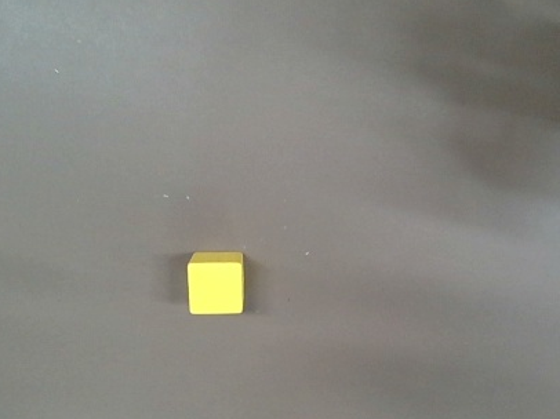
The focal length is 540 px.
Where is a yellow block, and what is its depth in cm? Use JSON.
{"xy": [214, 272], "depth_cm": 49.3}
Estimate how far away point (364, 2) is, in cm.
49.9
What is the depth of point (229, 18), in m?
0.493
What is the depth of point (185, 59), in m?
0.498
